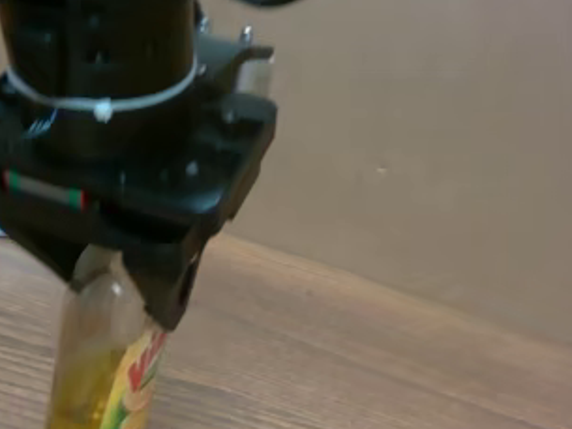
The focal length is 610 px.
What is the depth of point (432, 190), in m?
0.59
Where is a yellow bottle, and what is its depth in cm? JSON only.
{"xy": [111, 338], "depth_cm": 24.3}
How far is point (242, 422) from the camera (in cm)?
38.7
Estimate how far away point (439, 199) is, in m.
0.59
